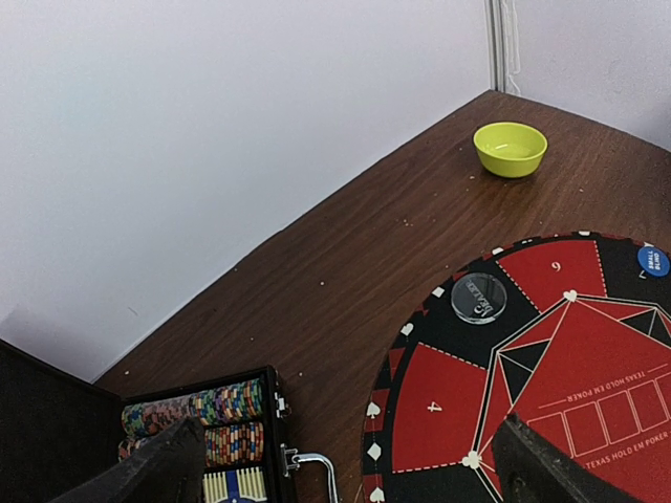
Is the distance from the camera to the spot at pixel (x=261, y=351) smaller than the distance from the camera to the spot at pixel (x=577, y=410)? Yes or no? No.
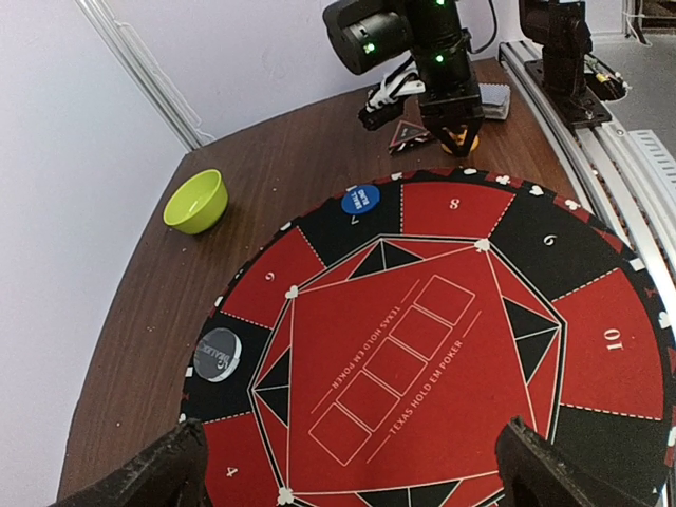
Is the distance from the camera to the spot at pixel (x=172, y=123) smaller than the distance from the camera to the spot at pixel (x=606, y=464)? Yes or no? No.
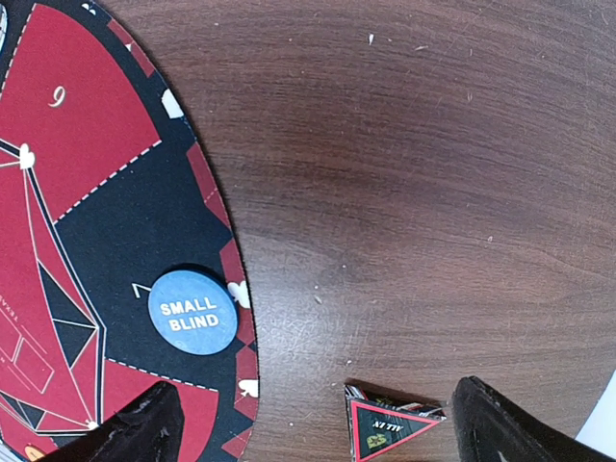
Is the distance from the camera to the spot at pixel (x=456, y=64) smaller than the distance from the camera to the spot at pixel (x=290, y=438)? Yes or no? Yes.
